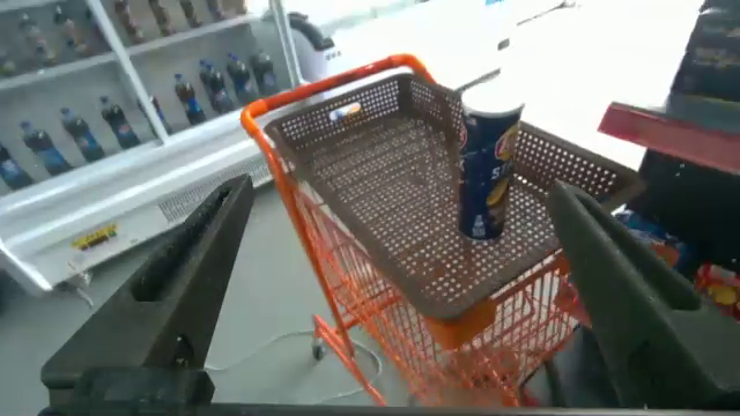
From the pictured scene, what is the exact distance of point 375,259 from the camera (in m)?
0.465

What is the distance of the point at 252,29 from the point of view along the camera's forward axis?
5.174 ft

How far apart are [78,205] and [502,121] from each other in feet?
5.229

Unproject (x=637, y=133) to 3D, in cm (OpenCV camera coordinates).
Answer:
(37.2, -11.2, 52.7)

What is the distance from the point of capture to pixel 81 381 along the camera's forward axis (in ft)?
0.210

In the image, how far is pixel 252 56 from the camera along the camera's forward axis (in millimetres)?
1617

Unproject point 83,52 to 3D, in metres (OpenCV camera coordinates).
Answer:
(-1.001, -0.566, 1.325)

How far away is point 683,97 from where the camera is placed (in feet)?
1.732

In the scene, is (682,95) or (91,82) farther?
(91,82)

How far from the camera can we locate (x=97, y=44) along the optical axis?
134.1 centimetres

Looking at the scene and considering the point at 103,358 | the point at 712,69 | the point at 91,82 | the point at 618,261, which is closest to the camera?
the point at 103,358

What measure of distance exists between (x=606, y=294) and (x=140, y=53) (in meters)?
1.724

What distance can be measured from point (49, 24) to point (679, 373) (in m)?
1.753

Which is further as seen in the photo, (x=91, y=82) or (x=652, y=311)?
(x=91, y=82)

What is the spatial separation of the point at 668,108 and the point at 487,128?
0.302 meters

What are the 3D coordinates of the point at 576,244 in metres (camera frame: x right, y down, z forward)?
(0.058, 0.009, 0.107)

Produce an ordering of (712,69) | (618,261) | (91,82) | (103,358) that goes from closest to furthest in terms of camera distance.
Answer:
(103,358)
(618,261)
(712,69)
(91,82)

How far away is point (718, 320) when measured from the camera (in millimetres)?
74

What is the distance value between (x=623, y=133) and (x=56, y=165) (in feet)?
5.822

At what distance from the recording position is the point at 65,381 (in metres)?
0.065

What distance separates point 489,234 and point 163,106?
4.868 feet

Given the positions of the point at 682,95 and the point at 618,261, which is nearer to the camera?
the point at 618,261

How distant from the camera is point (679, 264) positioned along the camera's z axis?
2.261 feet
